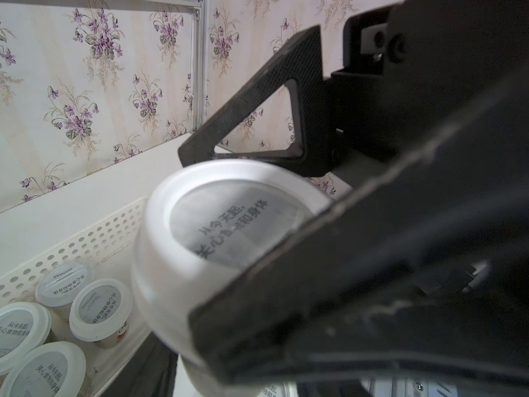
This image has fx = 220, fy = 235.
1. With x growing to the right, is centre_x minus the yogurt cup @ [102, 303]'s x less than zero? Return JSON.
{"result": "no"}
2. To lose sight of the white perforated plastic basket @ [94, 245] as quickly as possible by panning, which way should the camera go, right or left? Return JSON.
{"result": "right"}
